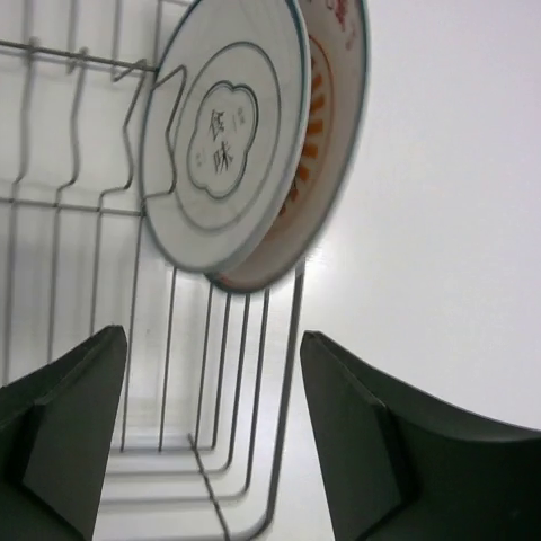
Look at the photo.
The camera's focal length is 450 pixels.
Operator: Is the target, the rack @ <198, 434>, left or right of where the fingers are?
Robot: The rack @ <198, 434> lies to the gripper's left.
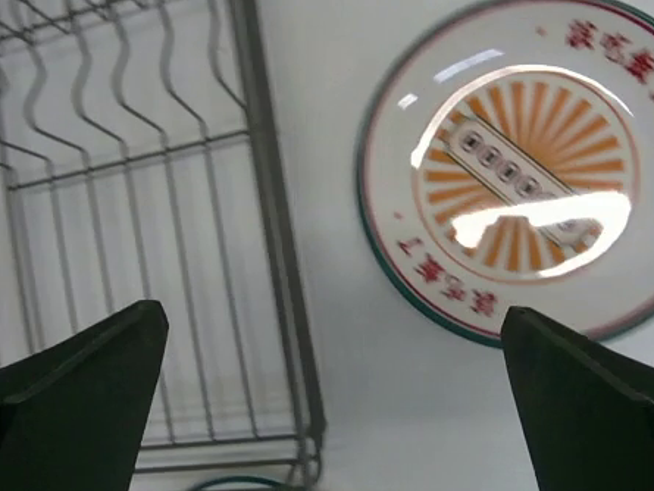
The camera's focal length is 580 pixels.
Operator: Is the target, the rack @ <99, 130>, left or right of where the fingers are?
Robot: The rack @ <99, 130> lies to the gripper's left.
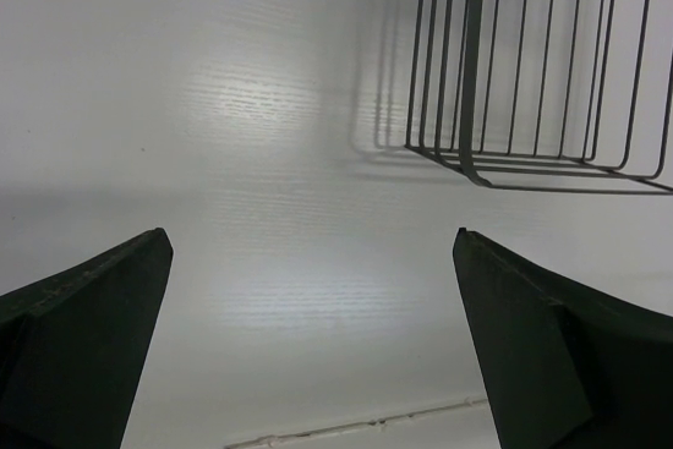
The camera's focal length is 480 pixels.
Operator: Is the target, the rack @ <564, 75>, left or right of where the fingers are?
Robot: The rack @ <564, 75> lies to the gripper's right.
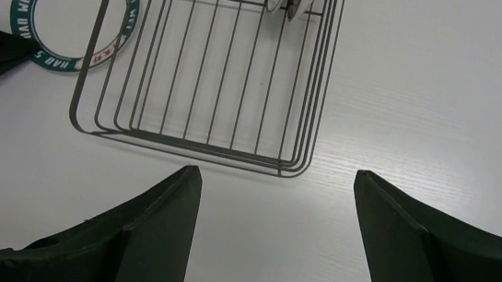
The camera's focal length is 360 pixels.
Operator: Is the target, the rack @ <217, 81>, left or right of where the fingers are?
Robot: The rack @ <217, 81> lies to the gripper's left.
